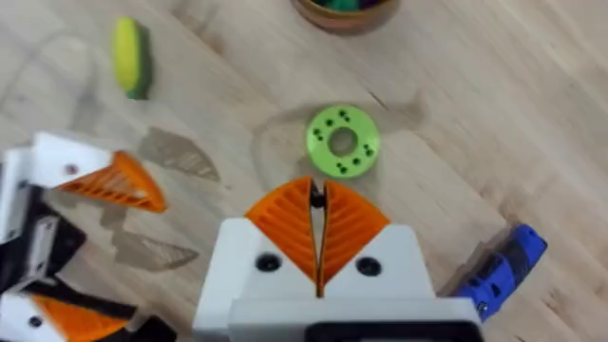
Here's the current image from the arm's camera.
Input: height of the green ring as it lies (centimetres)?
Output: 2.2 centimeters.
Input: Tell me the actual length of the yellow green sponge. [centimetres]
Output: 8.9 centimeters.
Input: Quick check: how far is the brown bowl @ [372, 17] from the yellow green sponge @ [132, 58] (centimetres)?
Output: 26.8 centimeters.
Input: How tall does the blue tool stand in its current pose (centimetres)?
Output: 4.1 centimeters.
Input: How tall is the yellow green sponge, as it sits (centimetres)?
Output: 3.2 centimeters.
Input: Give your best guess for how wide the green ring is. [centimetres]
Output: 8.9 centimeters.
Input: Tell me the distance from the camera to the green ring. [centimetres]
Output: 42.3 centimeters.
